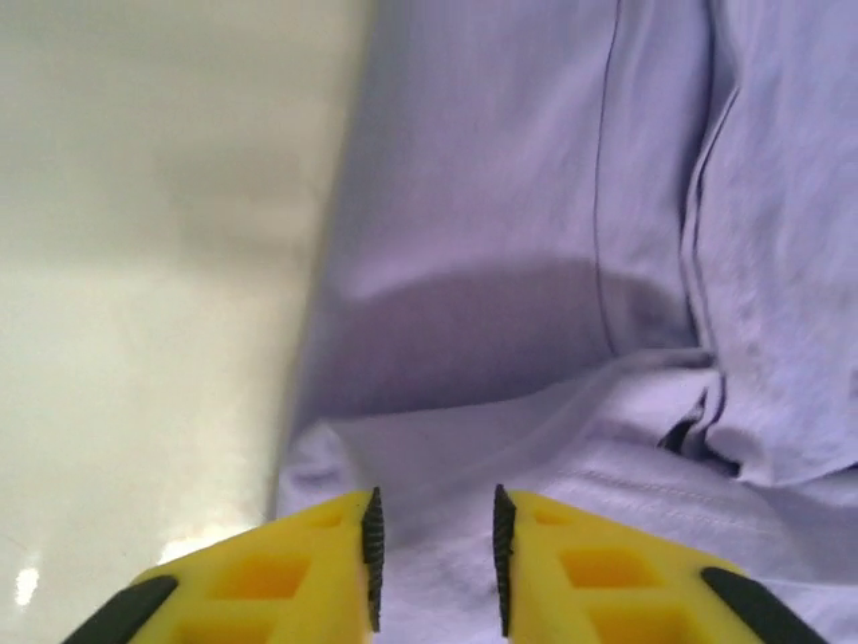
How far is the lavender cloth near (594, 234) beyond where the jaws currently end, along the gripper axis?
8.6 centimetres.
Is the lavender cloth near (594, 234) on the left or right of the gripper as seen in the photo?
Right.
